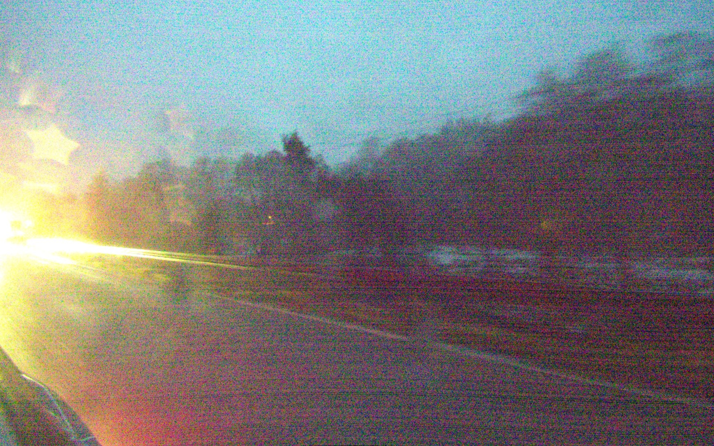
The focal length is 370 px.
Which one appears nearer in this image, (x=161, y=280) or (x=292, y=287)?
(x=161, y=280)

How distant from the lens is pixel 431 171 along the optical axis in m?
43.3

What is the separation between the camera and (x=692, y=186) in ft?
70.3

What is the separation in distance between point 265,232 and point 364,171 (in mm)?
37290

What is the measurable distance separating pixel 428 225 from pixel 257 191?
4261 centimetres

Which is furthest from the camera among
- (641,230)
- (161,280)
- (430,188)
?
(430,188)

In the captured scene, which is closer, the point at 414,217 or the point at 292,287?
the point at 414,217

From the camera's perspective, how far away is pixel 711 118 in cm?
2092

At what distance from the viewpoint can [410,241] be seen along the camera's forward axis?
113 feet

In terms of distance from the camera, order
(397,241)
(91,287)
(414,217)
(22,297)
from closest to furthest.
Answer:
(22,297) → (91,287) → (397,241) → (414,217)

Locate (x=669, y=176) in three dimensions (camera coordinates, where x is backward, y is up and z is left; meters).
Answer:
(-27.16, 3.24, -23.30)

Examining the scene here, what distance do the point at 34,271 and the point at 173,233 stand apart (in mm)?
66630

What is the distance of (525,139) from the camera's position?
63.4 ft

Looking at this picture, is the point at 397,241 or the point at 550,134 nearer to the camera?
the point at 550,134

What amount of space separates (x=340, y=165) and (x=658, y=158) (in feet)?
101

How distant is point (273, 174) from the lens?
66.7 metres

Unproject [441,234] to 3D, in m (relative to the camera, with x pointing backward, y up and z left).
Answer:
(-35.80, -1.20, -8.70)

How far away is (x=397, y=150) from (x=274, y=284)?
2015cm

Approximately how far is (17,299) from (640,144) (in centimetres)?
2607

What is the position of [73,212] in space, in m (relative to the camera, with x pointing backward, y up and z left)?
(-63.31, 1.51, 47.43)

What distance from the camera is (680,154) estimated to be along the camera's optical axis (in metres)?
21.6

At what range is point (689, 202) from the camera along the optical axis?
21555 mm

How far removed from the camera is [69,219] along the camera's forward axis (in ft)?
205
